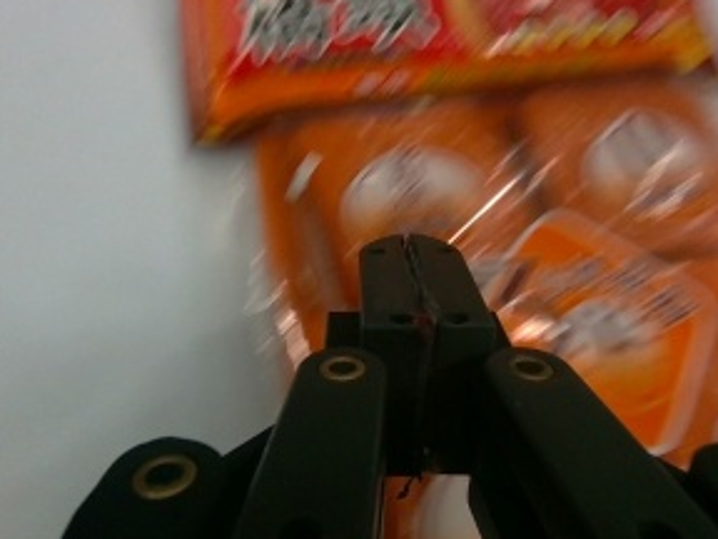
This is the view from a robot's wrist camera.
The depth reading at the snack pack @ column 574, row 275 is 13.1 cm.
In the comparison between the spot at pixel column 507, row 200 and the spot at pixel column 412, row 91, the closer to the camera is the spot at pixel column 507, row 200.
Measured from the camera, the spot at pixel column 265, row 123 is 16.0 cm away.
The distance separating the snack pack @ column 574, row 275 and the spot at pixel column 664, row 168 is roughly 4.6 cm.
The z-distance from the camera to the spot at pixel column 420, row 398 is 8.1 cm.
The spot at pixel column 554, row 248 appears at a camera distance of 13.4 cm.
